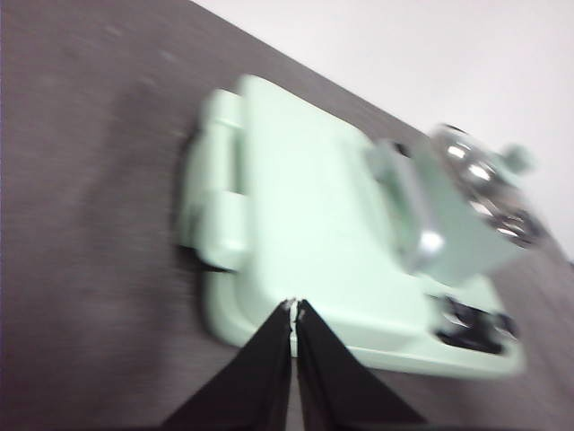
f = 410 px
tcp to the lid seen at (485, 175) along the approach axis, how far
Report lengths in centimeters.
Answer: Estimated 28.4 centimeters.
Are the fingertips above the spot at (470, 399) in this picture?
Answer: Yes.
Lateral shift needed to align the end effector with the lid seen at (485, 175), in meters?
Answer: Just about 0.187 meters to the right.
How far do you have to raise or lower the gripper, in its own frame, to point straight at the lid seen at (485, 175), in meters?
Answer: The gripper should go 0.032 meters down.
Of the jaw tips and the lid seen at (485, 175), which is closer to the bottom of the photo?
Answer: The jaw tips are nearer the bottom of the photo than the lid seen at (485, 175).
